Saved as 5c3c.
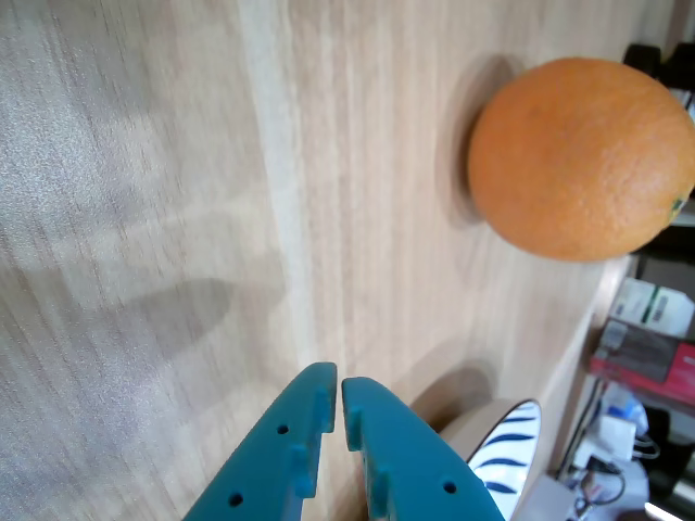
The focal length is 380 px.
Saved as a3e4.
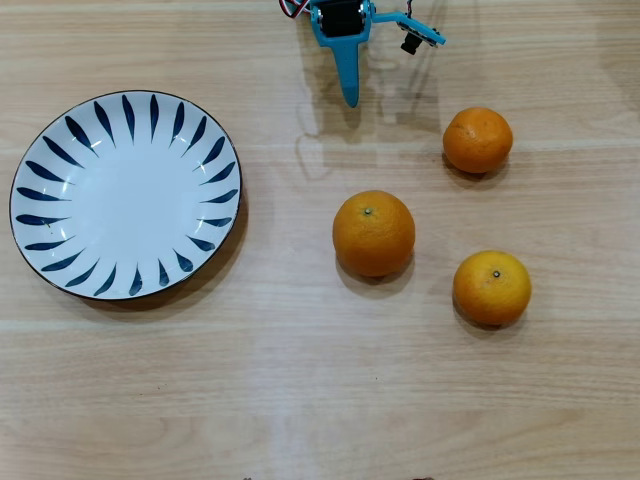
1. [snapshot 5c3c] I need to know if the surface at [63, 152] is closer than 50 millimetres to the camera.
Nope
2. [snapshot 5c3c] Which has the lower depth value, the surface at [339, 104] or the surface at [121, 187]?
surface at [121, 187]
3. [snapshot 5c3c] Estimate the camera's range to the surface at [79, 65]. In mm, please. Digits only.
79
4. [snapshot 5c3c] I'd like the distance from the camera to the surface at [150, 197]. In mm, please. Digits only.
95
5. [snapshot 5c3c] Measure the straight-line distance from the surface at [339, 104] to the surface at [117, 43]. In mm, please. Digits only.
66
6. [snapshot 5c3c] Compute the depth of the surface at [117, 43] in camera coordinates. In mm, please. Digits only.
82
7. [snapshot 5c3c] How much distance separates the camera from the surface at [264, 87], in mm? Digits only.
106
